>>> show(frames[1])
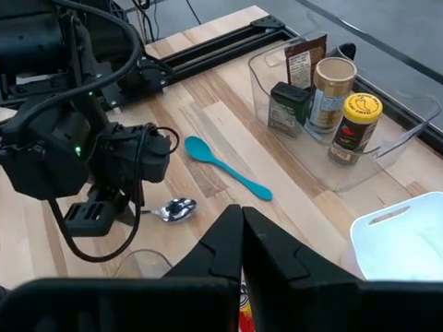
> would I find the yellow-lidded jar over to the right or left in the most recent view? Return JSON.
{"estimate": "right"}
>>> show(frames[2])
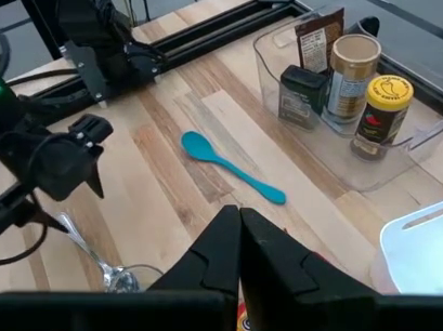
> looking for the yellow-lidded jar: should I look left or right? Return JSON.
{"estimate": "right"}
